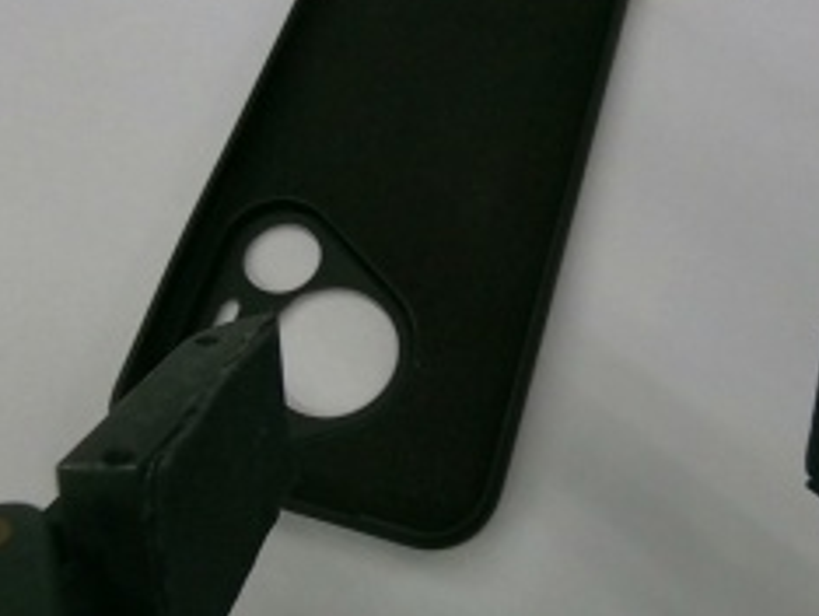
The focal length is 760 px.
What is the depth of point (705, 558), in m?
0.148
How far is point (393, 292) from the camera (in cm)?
16.8
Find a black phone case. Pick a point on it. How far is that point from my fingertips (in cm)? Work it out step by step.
Where the fingertips would meet: at (545, 369), depth ≈ 11.2 cm
Black phone case: at (407, 148), depth ≈ 18.1 cm
Ahead = object depth - fingertip depth = 18.1 - 11.2 = 6.9 cm
Right of the fingertips ≈ -2.7 cm
Down from the fingertips ≈ -4.7 cm
Straight-line distance = sqrt(ahead^2 + right^2 + down^2) = sqrt(6.9^2 + (-2.7)^2 + (-4.7)^2) = 8.8 cm
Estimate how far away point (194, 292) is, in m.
0.168
